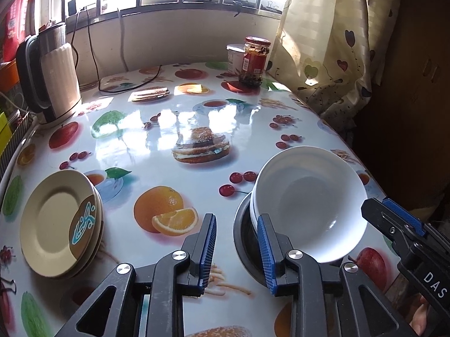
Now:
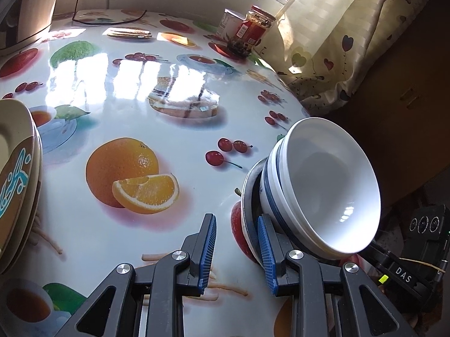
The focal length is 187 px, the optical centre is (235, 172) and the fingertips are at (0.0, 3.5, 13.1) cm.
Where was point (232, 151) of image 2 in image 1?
[242, 181]
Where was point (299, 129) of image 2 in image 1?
[279, 160]
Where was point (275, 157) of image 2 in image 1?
[255, 189]
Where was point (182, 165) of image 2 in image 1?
[201, 200]
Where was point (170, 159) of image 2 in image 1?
[191, 197]
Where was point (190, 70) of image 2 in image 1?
[204, 117]
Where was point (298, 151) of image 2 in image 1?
[282, 180]
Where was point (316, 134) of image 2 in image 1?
[302, 160]
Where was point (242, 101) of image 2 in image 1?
[254, 133]
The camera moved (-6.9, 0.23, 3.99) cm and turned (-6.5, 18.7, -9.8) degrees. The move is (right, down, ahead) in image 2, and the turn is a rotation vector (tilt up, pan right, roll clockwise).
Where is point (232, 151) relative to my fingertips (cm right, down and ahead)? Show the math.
In image 1: (242, 181)
Lens distortion: small
With the camera's turn undone = (242, 181) rotated by (6.5, -18.7, 9.8) degrees = (180, 155)
Parallax in x = 180 - 232 = -52 px
Pixels from centre = 180 - 235 = -55 px
Depth = (focal length · move right - pixels from centre · move ahead) / parallax = (187 · (-6.9) - (-55) · 3.99) / (-52) = (-1290.3 - (-219.45)) / (-52) = -1070.85 / (-52) = 20.6 cm
Right of the camera = (x - centre x) · depth / focal length = (232 - 235) · 20.6 / 187 = -0.3 cm
Down from the camera = (y - centre y) · depth / focal length = (151 - 172) · 20.6 / 187 = -2.3 cm
Offset = (right, down, depth) - fingertips = (-0.3, -2.3, 20.6) - (0.0, 3.5, 13.1) = (-0.3, -5.8, 7.5) cm
Between the fingers? no
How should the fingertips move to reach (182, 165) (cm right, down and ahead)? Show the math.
In image 1: (201, 200)
Lens distortion: small
With the camera's turn undone = (201, 200) rotated by (6.5, -18.7, 9.8) degrees = (129, 168)
Parallax in x = 129 - 182 = -53 px
Pixels from centre = 129 - 235 = -106 px
Depth = (focal length · move right - pixels from centre · move ahead) / parallax = (187 · (-6.9) - (-106) · 3.99) / (-53) = (-1290.3 - (-422.94)) / (-53) = -867.36 / (-53) = 16.4 cm
Right of the camera = (x - centre x) · depth / focal length = (182 - 235) · 16.4 / 187 = -4.6 cm
Down from the camera = (y - centre y) · depth / focal length = (165 - 172) · 16.4 / 187 = -0.6 cm
Offset = (right, down, depth) - fingertips = (-4.6, -0.6, 16.4) - (0.0, 3.5, 13.1) = (-4.6, -4.1, 3.3) cm
Between the fingers? no
